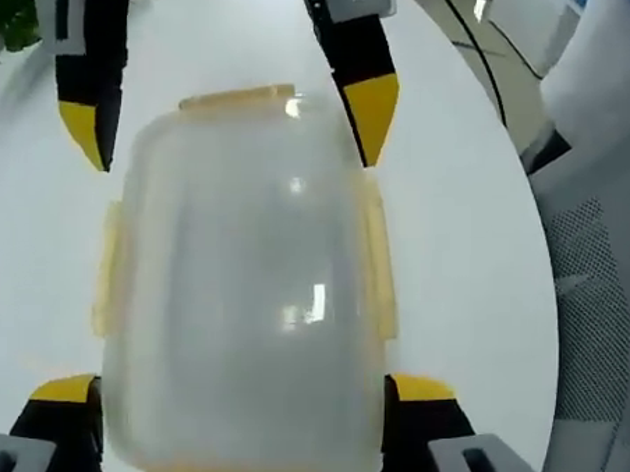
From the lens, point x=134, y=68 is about twenty-six centimetres away.
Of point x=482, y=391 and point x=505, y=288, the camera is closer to point x=482, y=391.
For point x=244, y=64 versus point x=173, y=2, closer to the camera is point x=244, y=64.
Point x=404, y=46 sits twenty-seven centimetres from the camera.
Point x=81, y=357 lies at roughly fifteen centimetres from the camera.
